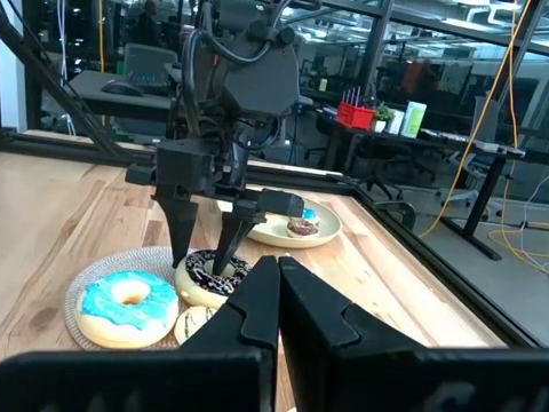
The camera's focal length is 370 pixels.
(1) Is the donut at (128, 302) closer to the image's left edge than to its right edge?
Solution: yes
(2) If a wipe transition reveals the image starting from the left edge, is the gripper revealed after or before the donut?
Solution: after
